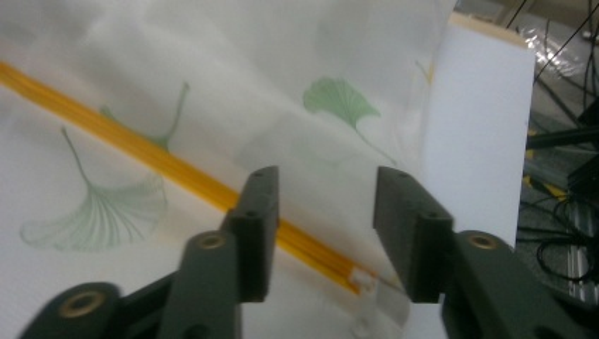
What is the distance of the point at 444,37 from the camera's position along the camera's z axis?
28.5cm

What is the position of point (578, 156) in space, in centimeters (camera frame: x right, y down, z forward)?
(88.9, -4.2, 96.9)

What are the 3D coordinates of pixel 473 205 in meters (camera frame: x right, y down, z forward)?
(0.102, 0.021, 0.179)

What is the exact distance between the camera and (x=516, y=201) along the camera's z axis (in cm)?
18.4

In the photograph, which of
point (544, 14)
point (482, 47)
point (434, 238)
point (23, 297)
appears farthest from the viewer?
point (544, 14)

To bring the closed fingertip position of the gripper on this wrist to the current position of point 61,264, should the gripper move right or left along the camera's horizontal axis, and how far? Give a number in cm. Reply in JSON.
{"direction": "left", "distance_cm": 12.0}

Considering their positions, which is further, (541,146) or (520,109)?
(541,146)

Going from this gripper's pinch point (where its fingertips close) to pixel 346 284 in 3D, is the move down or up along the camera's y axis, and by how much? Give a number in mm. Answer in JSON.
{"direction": "down", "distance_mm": 49}

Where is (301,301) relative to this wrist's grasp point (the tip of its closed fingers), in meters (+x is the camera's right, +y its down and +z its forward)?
(-0.008, 0.057, 0.036)

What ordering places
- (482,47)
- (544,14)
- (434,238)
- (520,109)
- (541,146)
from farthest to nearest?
(544,14), (541,146), (482,47), (520,109), (434,238)

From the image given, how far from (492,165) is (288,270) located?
0.484 ft

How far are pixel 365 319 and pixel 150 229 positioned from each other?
11.5cm

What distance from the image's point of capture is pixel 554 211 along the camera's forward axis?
0.876 meters

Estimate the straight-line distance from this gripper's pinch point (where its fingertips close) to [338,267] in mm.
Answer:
60

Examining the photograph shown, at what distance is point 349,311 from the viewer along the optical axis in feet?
0.481

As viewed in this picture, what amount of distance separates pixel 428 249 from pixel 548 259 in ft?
3.356

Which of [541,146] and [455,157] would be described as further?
[541,146]

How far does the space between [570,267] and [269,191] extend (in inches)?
42.06

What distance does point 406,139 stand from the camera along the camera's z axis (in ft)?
0.663

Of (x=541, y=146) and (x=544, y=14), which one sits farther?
(x=544, y=14)

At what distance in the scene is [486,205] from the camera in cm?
18.0

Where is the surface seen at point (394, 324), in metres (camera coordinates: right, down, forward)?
(0.045, 0.073, 0.144)

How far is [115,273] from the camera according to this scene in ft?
0.464

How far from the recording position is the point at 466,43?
0.927ft

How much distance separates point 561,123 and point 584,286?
545 millimetres

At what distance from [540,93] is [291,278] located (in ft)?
4.434

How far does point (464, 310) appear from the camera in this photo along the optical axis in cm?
6.5
